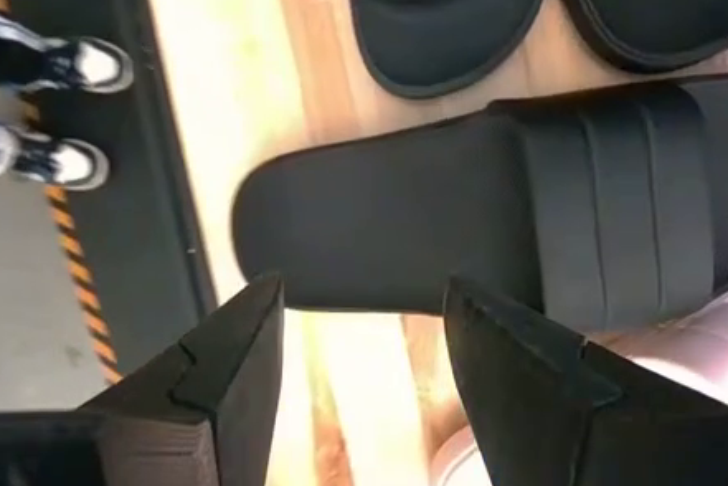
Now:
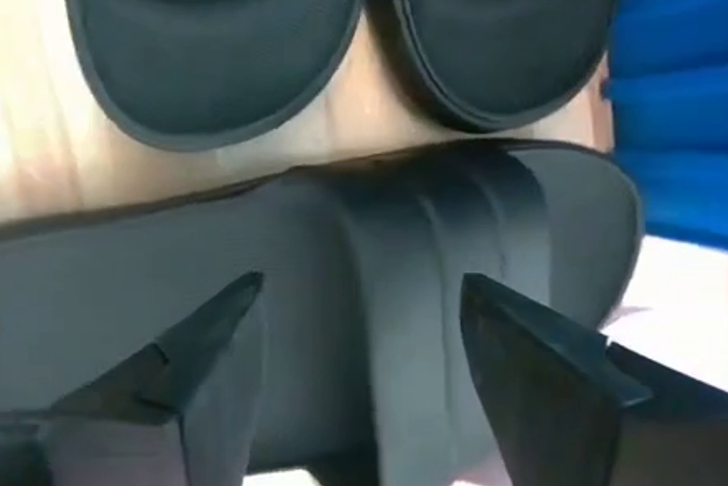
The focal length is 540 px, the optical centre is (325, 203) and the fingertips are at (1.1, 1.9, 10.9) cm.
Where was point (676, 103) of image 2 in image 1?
out of view
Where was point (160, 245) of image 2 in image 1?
[404, 156]
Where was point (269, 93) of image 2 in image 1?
[473, 57]
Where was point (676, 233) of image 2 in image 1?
out of view
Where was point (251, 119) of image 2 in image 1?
[461, 75]
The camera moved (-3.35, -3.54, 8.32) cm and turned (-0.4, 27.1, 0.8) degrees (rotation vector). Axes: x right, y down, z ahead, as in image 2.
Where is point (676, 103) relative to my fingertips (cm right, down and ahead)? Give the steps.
Match in image 1: out of view, so can't triangulate
Depth ≈ 20.8 cm
Right of the camera ≈ 13.7 cm
Down from the camera ≈ -3.9 cm
Offset = (right, down, depth) - fingertips = (13.7, -3.9, 20.8) - (1.1, 1.9, 10.9) = (12.6, -5.8, 9.9) cm
Would the fingertips close on that exact spot? no
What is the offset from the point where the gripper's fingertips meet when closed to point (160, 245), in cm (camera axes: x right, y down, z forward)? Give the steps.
Match in image 1: (404, 156)
Lens distortion: small
Corrected for the turn = (404, 156) rotated by (0.4, -27.1, -0.8) degrees = (141, 151)
Shift in y = 151 - 245 = -94 px
Pixels from centre = 151 - 203 = -52 px
Depth = (focal length · move down - pixels from centre · move ahead) / shift = (540 · (-3.54) - (-52) · 8.32) / (-94) = (-1911.6 - (-432.64)) / (-94) = -1478.96 / (-94) = 15.7 cm
Right of the camera = (x - centre x) · depth / focal length = (160 - 325) · 15.7 / 540 = -4.8 cm
Down from the camera = (y - centre y) · depth / focal length = (245 - 203) · 15.7 / 540 = 1.2 cm
Offset = (right, down, depth) - fingertips = (-4.8, 1.2, 15.7) - (1.1, 1.9, 10.9) = (-5.9, -0.7, 4.8) cm
Would the fingertips close on that exact spot? no
